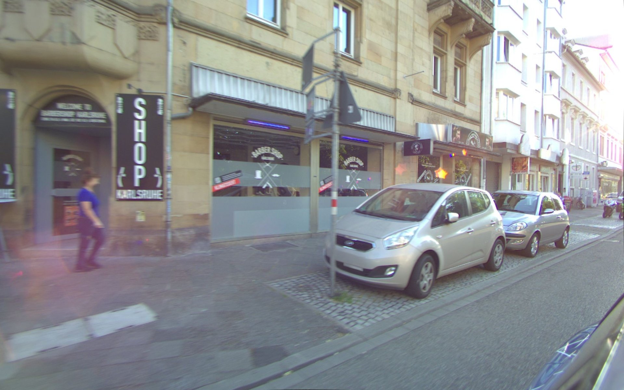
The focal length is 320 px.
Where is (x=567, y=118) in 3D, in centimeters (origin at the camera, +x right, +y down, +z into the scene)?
(2030, -548, 2525)

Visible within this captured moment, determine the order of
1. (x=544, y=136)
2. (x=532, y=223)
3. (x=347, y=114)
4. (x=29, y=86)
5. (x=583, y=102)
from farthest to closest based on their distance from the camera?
(x=583, y=102)
(x=544, y=136)
(x=532, y=223)
(x=29, y=86)
(x=347, y=114)

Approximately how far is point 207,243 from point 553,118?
24718 millimetres

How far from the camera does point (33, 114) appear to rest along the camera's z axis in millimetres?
6206

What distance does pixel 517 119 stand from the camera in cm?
1794

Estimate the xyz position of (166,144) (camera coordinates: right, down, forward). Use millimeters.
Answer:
(-2765, -882, 6299)

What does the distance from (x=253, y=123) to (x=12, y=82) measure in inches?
178

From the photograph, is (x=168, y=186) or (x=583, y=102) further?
(x=583, y=102)

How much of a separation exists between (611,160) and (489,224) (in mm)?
40884

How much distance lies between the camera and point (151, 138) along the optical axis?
6.26m

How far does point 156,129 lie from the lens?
6291mm

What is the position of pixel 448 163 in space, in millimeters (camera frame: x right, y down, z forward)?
(6102, -1177, 14059)

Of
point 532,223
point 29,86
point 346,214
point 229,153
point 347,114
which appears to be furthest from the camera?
point 229,153

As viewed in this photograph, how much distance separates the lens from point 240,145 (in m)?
13.1

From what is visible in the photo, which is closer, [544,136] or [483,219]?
[483,219]

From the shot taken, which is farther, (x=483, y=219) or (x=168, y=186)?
(x=168, y=186)

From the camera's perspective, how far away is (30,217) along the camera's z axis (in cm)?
618

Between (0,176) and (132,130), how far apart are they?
8.03 ft

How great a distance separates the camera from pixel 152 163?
20.7ft

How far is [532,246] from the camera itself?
744 centimetres

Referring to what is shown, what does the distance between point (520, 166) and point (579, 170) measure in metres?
12.8

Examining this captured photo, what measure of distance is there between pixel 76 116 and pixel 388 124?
331 inches

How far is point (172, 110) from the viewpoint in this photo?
6398 millimetres
